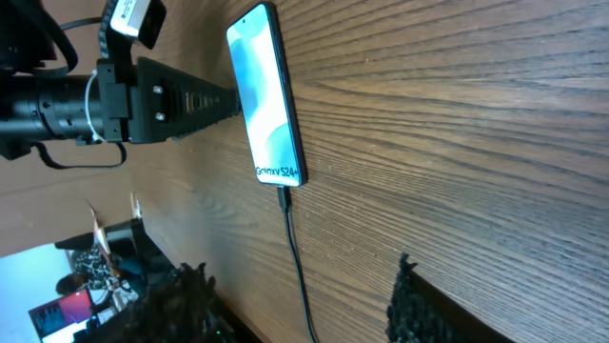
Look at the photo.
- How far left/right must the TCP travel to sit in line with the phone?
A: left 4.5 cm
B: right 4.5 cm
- A
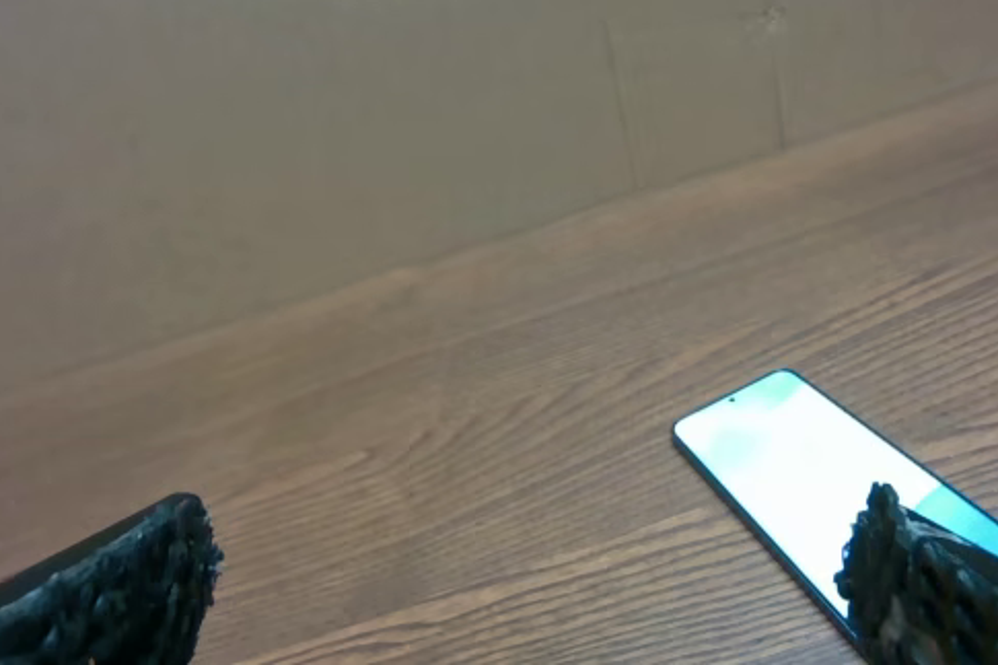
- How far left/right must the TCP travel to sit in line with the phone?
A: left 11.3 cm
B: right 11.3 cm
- B
